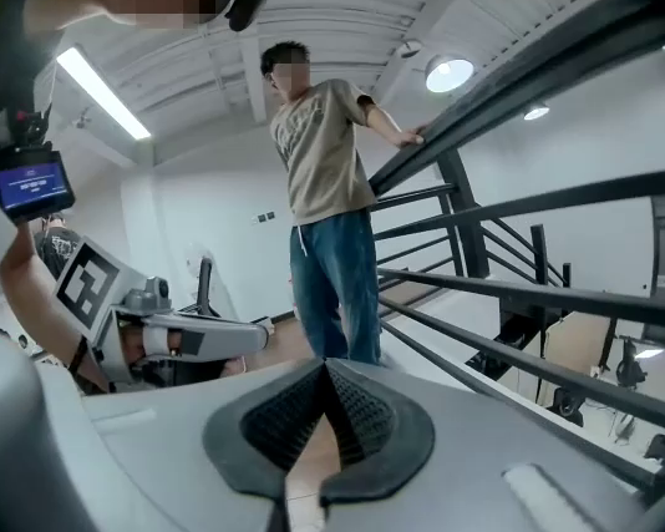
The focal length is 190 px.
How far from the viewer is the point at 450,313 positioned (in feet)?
4.034

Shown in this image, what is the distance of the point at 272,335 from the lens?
1934 millimetres

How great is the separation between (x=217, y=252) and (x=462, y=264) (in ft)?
8.559

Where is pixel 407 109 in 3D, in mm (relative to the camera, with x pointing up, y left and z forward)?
(2442, -1179, 2335)

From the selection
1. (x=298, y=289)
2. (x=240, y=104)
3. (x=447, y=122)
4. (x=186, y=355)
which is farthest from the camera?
(x=240, y=104)

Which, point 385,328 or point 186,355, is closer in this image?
point 186,355

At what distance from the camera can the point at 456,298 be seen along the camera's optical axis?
128.5 cm

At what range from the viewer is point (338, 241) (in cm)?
65.0

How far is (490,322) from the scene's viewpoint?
1353 mm

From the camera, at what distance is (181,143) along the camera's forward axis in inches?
71.60

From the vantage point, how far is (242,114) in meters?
1.922

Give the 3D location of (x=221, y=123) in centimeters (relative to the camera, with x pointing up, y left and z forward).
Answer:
(186.0, 143.4, 189.1)

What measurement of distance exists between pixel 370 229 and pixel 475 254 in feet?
3.768

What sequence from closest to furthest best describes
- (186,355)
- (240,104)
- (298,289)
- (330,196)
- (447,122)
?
(186,355) < (447,122) < (330,196) < (298,289) < (240,104)

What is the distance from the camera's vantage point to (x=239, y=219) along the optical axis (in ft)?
6.978

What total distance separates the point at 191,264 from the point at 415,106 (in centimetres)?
402.3

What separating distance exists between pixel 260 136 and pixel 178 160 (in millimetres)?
1141

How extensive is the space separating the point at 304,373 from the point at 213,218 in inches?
99.72

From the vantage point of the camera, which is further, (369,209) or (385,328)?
(385,328)

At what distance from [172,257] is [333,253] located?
245.0cm

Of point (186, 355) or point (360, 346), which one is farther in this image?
point (360, 346)

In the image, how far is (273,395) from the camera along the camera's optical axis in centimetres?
6.7

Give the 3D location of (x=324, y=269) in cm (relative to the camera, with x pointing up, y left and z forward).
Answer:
(-1.5, 3.2, 74.7)
